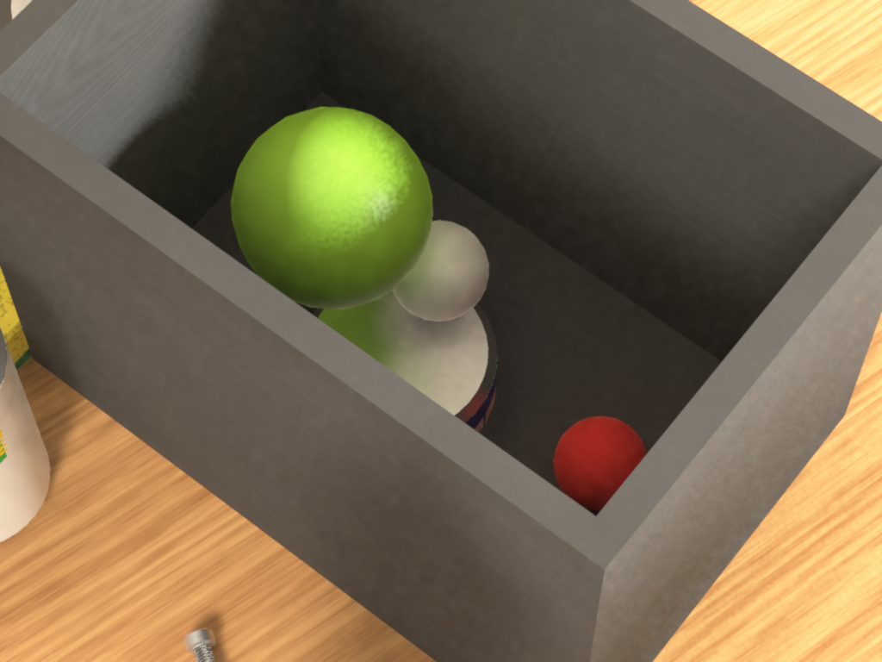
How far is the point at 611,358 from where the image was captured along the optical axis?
1052 millimetres

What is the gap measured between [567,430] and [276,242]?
157 millimetres

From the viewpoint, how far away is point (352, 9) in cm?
103.0

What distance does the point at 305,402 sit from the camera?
2.786 feet

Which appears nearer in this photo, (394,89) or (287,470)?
(287,470)

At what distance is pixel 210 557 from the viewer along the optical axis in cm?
101.3

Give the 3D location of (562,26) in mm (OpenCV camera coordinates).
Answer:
(47, -119, 923)

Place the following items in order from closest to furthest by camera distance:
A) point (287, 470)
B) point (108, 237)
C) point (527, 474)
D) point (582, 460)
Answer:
point (527, 474) → point (108, 237) → point (287, 470) → point (582, 460)

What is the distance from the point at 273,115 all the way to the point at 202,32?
0.113m

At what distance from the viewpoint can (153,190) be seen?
102.5 centimetres

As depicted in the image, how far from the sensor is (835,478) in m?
1.028

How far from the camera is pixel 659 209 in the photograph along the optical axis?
0.983 meters

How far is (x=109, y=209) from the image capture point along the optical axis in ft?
2.746

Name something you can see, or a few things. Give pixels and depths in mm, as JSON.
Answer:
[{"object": "ball", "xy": [445, 275], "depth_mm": 987}]

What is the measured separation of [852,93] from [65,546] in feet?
1.384

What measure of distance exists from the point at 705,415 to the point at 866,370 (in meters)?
0.271

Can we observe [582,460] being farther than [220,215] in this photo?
No

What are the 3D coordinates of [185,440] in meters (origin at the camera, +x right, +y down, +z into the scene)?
(-0.107, 0.046, 0.990)
